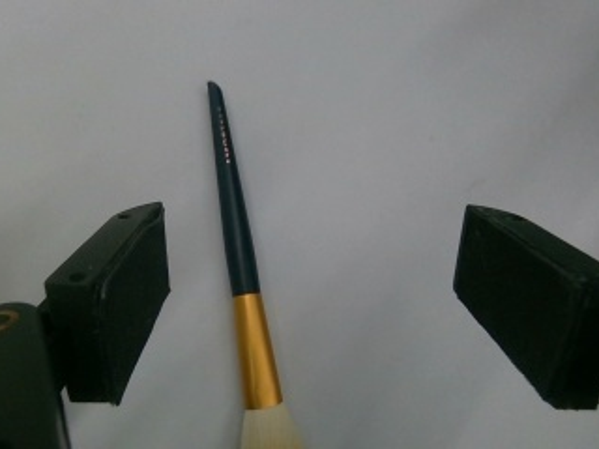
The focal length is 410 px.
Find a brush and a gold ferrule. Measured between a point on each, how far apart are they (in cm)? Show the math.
Brush: at (270, 429), depth ≈ 15.7 cm
Gold ferrule: at (255, 352), depth ≈ 16.8 cm
Difference in the image plane ≈ 2.7 cm
Depth difference = 16.8 − 15.7 = 1.1 cm
Straight-line distance = √(difference in the image plane² + depth difference²) = √(2.7² + 1.1²) = 2.9 cm
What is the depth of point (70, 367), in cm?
6.9
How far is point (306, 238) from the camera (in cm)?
19.5
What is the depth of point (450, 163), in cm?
21.7
